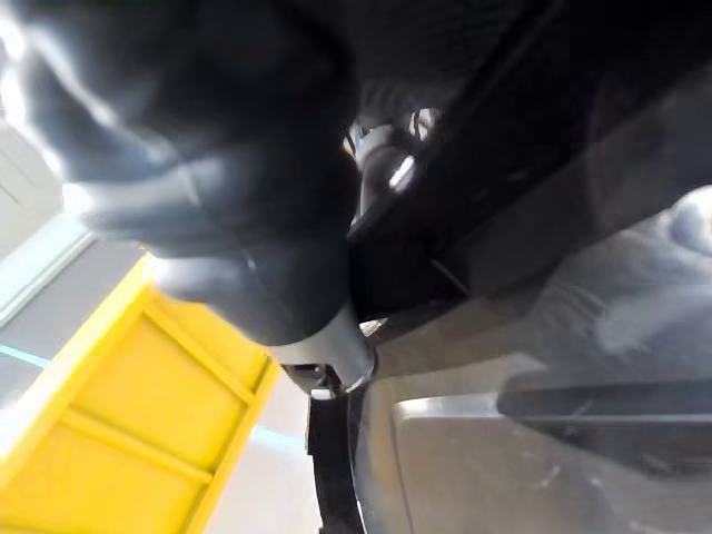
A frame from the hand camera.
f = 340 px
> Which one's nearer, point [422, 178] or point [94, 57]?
point [94, 57]
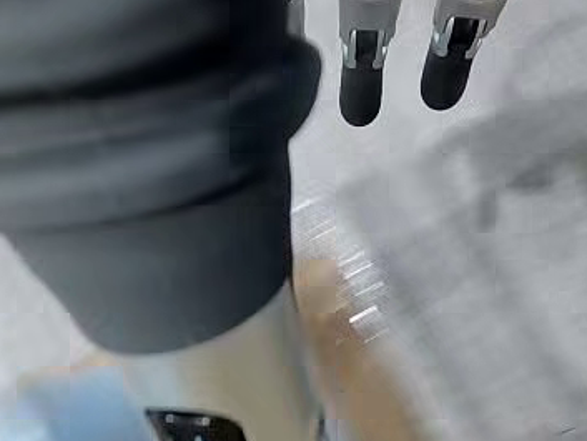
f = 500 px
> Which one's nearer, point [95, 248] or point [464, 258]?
point [95, 248]
